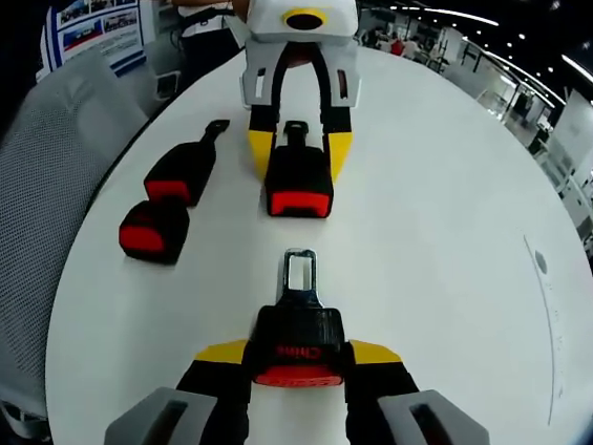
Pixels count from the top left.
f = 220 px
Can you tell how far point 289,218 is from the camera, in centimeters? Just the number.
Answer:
18.3
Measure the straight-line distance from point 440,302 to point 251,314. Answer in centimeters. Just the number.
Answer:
14.9
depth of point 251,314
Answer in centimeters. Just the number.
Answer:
13.5
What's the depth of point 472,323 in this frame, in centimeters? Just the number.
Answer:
13.4
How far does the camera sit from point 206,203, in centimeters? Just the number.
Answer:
18.8
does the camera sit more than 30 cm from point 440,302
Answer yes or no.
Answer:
no
